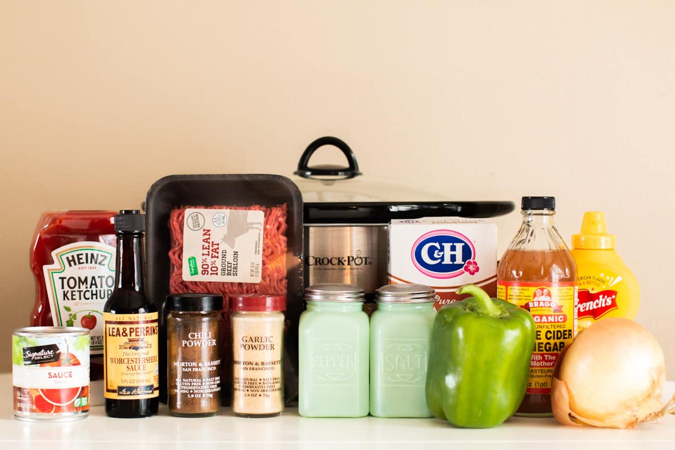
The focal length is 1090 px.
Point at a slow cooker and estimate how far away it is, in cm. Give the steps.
Pixel: (360, 217)
Opposite edges: (304, 221), (512, 207)
Span in the image = √((512 − 304)² + (221 − 207)²) = 208 px
True span ≈ 20.4 cm
Distance = focal length × true span ÷ span in the image = 1090 × 20.4 ÷ 208 = 106.9 cm
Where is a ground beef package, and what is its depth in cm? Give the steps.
Pixel: (226, 251)
Opposite edges: (200, 176), (287, 401)
Span in the image = √((287 − 200)² + (401 − 176)²) = 241 px
True span ≈ 23.0 cm
Distance = focal length × true span ÷ span in the image = 1090 × 23.0 ÷ 241 = 104.0 cm
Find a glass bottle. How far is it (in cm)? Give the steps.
Pixel: (541, 294)
Opposite edges: (537, 197), (545, 415)
Span in the image = √((545 − 537)² + (415 − 197)²) = 218 px
True span ≈ 20.1 cm
Distance = focal length × true span ÷ span in the image = 1090 × 20.1 ÷ 218 = 100.5 cm
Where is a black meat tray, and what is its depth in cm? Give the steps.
Pixel: (224, 196)
Opposite edges: (196, 176), (287, 401)
Span in the image = √((287 − 196)² + (401 − 176)²) = 243 px
True span ≈ 23.4 cm
Distance = focal length × true span ÷ span in the image = 1090 × 23.4 ÷ 243 = 105.0 cm
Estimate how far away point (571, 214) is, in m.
1.271
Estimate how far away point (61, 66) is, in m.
1.267
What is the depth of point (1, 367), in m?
1.261
